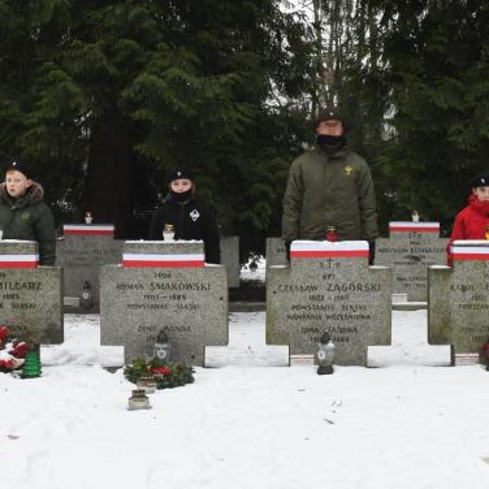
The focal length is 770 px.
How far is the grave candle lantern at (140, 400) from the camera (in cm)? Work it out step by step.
Edge pixels: (127, 404), (150, 404)
Real span: about 16.9 cm
Apparent span = 150 - 127 = 23 px
Distance from the camera = focal length * real span / apparent span = 770 * 16.9 / 23 = 565.8 cm
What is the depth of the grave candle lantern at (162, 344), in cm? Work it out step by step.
Edge pixels: (163, 328), (163, 361)
Real span: about 29.3 cm
Apparent span = 361 - 328 = 33 px
Distance from the camera = focal length * real span / apparent span = 770 * 29.3 / 33 = 683.7 cm
